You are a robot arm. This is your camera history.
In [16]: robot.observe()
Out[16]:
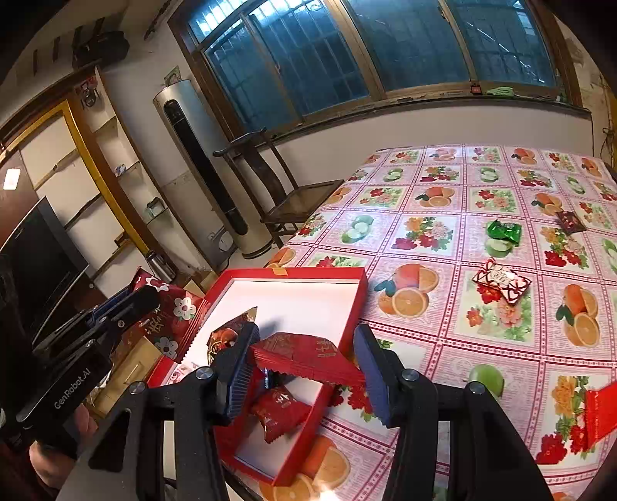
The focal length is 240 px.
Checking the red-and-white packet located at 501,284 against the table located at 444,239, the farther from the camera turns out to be the table.
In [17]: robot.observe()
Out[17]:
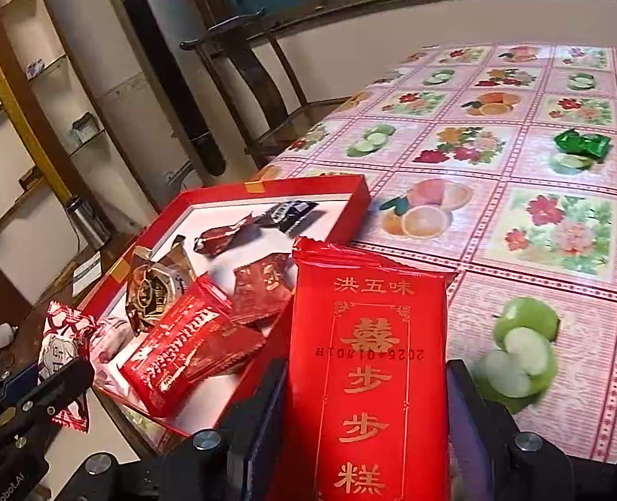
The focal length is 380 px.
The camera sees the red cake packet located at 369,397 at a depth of 10.3 centimetres.
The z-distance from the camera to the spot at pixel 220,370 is 21.5 centimetres.
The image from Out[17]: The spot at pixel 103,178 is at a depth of 188.7 centimetres.
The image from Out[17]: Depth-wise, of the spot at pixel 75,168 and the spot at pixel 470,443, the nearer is the spot at pixel 470,443.
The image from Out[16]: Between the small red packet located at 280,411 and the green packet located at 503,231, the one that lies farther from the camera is the green packet.
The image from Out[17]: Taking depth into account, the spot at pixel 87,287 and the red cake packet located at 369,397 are 175.5 centimetres apart.
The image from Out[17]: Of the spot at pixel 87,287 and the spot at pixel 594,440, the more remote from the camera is the spot at pixel 87,287.
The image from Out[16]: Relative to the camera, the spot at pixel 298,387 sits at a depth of 22.5 centimetres.
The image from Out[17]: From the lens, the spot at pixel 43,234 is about 169.4 centimetres away.
